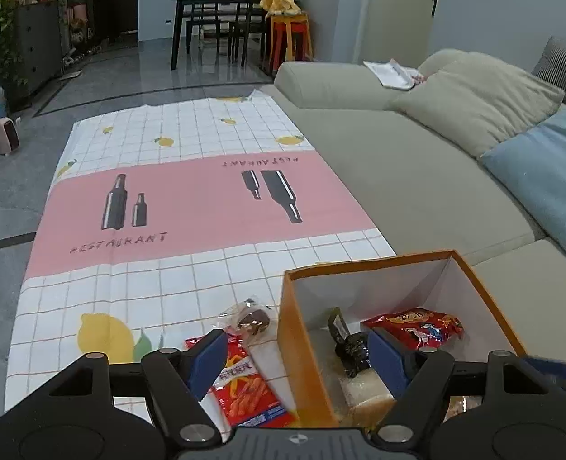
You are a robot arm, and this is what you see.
Relative to the camera, the red packet seen at x=246, y=389 sits at a depth of 12.5 inches.
Comparing the beige sofa seen at x=431, y=188 with the red snack bag seen at x=416, y=326, the nearer to the camera is the red snack bag.
Looking at the dark green packet seen at x=348, y=344 and the surface at x=74, y=141, the camera sits closer to the dark green packet seen at x=348, y=344.
The range offset of the surface at x=140, y=289 beyond the orange box seen at x=291, y=328 is 4.8 inches.
From the viewpoint of this photo, the surface at x=163, y=91 is 92.7 inches away.
The estimated depth of the surface at x=465, y=315 from the camera is 13.1 inches.
